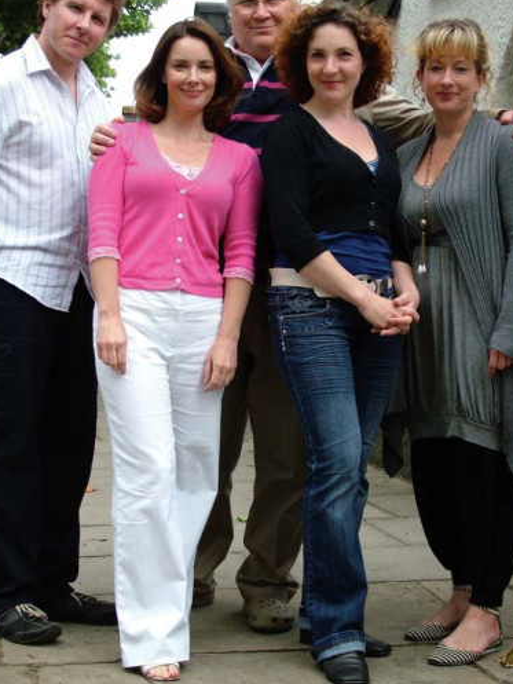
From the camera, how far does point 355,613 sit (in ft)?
11.4

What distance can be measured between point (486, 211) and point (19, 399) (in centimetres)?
151

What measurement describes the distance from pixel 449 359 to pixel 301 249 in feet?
1.94

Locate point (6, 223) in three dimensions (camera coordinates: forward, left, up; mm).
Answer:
(3742, 775, 366)

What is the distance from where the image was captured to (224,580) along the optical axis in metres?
4.59

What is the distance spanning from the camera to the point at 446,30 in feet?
11.9

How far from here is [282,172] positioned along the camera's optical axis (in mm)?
3431

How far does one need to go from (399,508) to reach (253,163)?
2.87m

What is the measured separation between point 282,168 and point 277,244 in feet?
0.72

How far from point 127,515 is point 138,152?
40.9 inches

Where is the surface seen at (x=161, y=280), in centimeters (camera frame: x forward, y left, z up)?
(345, 27, 18)

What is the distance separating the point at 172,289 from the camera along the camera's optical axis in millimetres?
3457

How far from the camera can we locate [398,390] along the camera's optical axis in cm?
374

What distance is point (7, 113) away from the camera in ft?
12.1

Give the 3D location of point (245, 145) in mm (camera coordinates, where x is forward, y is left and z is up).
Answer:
(3711, 34, 604)

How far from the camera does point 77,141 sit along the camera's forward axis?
3.82 metres

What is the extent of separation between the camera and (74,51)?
3.80 m

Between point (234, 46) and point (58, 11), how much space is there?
0.63 meters
